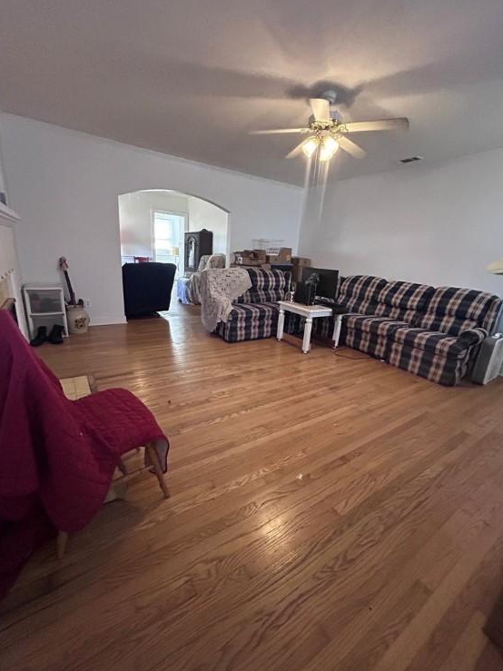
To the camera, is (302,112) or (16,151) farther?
(16,151)

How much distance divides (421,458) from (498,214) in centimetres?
319

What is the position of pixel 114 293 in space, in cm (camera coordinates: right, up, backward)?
(-210, 65, -428)

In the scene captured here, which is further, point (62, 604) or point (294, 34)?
point (294, 34)

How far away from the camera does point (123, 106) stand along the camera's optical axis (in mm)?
2701

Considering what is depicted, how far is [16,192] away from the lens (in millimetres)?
3390

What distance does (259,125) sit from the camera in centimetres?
291

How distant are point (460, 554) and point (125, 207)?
8920mm

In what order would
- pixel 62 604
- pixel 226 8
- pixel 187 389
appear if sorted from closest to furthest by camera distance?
pixel 62 604, pixel 226 8, pixel 187 389

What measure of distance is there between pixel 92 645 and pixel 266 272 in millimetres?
4164

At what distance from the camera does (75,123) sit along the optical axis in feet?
10.6

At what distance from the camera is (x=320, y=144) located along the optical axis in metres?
2.55

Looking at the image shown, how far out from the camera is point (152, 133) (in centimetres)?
329

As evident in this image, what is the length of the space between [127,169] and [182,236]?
4.68 m

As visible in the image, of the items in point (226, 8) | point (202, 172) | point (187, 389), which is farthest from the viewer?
point (202, 172)

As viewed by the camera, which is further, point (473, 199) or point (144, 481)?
point (473, 199)

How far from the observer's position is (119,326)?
14.0 ft

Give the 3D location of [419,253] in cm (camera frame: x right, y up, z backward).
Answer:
(246, 120, -406)

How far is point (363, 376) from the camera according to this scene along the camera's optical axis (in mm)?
3096

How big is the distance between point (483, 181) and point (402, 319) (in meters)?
1.86

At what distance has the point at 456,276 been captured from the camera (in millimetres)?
3707

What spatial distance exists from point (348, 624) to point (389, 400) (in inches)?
74.1

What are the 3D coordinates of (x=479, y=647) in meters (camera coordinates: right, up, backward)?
(0.81, -1.10, -0.99)
